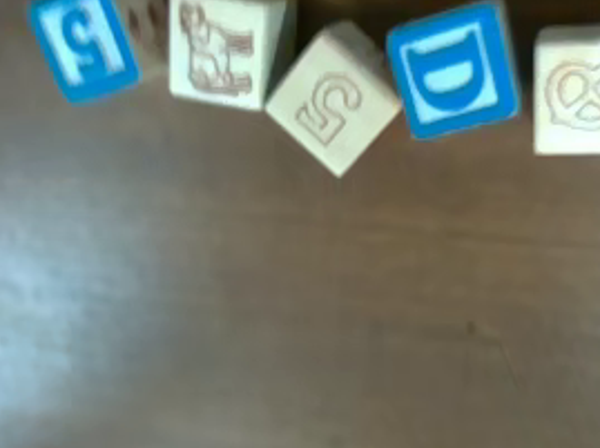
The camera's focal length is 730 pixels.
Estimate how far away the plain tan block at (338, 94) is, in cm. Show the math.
Physical size ≈ 3.0 cm
Edge pixels: (299, 60), (380, 130)
Size in pixels = √((380 − 299)² + (130 − 60)²) = 107 px
Distance from the camera = focal length × physical size / size in pixels = 730 × 3.0 / 107 = 20.5 cm
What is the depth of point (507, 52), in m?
0.190
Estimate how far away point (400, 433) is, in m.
0.290
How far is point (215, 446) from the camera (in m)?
0.320
